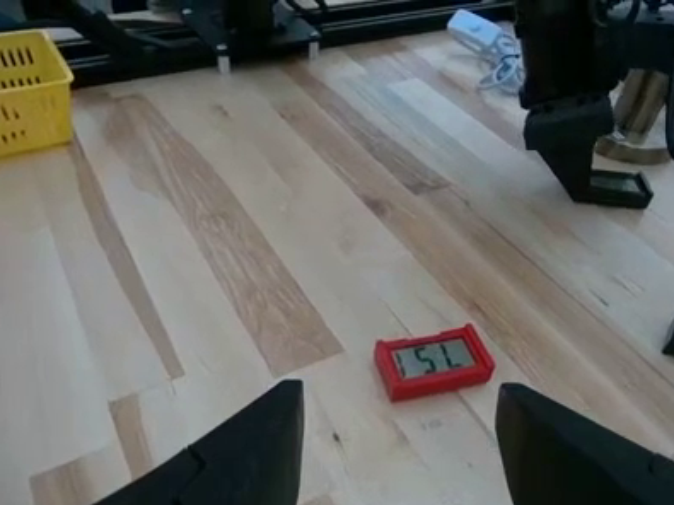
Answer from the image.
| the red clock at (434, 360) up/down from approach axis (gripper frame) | 0.082 m down. |
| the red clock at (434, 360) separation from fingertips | 0.210 m. |
